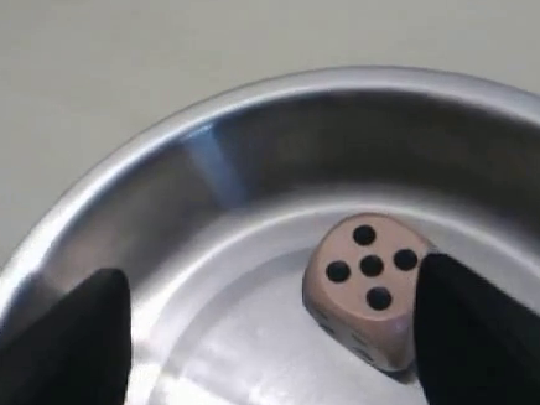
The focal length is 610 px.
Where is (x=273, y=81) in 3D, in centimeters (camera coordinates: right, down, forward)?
(0.1, -3.4, 17.1)

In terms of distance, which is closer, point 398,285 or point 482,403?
point 482,403

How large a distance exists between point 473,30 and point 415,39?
2.0 cm

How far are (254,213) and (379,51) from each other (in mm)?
80

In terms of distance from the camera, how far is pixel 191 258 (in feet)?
0.615

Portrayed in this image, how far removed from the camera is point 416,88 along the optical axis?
6.30 inches

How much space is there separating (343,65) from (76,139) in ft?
0.344

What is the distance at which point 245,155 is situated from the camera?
6.99 inches

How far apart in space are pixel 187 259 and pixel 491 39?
5.08 inches

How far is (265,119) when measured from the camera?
6.76 inches

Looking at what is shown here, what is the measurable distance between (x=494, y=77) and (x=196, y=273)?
0.118 m

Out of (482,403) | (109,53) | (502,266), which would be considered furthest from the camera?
(109,53)

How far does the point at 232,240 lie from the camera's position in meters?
0.189

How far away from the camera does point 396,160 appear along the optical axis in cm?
17.6

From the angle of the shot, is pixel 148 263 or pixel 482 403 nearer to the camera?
pixel 482 403

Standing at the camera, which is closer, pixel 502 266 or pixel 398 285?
pixel 398 285

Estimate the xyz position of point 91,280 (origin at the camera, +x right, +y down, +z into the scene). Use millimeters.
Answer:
(-32, 14, 110)

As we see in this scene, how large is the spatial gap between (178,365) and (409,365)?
63 mm

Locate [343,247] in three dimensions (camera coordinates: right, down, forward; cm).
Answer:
(1.8, 1.1, 15.3)

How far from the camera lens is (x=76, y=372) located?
0.091 m

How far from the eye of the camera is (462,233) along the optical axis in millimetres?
176

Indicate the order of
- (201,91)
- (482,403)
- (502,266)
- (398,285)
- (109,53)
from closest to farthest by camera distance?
(482,403) < (398,285) < (502,266) < (201,91) < (109,53)

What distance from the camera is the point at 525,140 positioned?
0.150 m
